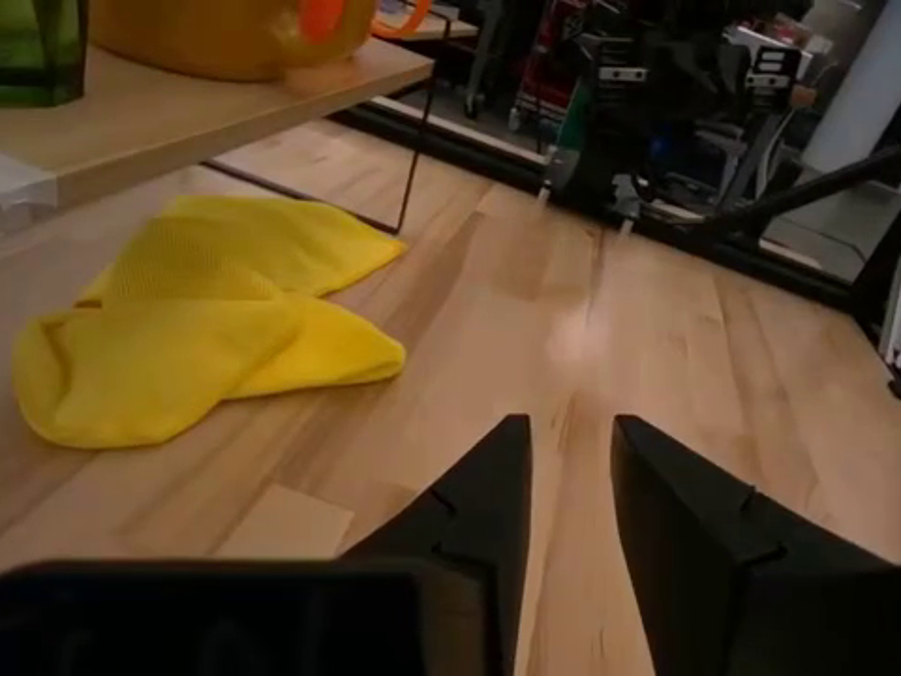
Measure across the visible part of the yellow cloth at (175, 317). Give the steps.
Physical size ≈ 26.1 cm
Edges: (13, 364), (394, 256)
Apparent size = √((394 − 13)² + (364 − 256)²) = 396 px
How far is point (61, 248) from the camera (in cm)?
37.3
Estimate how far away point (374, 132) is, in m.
0.75
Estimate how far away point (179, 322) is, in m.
0.30
